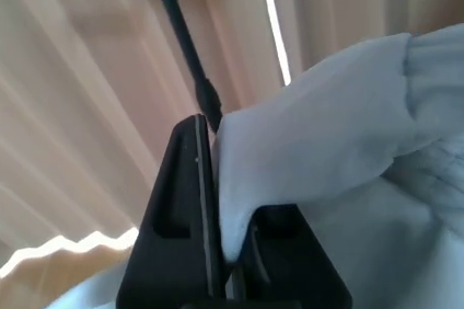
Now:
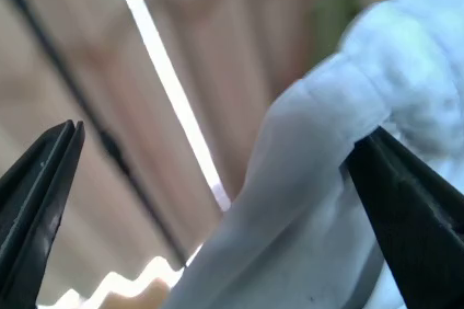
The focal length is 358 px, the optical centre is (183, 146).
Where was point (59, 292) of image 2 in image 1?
[127, 223]
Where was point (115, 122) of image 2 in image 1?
[209, 70]
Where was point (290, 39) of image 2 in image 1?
[433, 3]
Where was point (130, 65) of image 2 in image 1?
[238, 11]
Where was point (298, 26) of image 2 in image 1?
out of view
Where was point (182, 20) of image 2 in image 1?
out of view
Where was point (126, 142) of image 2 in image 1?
[216, 94]
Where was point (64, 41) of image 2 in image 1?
out of view
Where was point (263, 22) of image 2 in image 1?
out of view
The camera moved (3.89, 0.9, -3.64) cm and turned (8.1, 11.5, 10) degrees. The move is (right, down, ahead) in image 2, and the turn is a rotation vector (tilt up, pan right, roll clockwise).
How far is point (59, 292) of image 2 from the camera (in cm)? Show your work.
Same point in image 1: (127, 223)
Lens distortion: small
Without the rotation = (127, 223) rotated by (-8.1, -11.5, -10) degrees = (67, 300)
Parallax in x = 67 - 59 = 8 px, too small to triangulate
Depth ≈ 127.9 cm
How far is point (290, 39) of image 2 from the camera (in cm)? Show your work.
Same point in image 1: (433, 3)
Lens distortion: too large to triangulate
Depth ≈ 83.0 cm
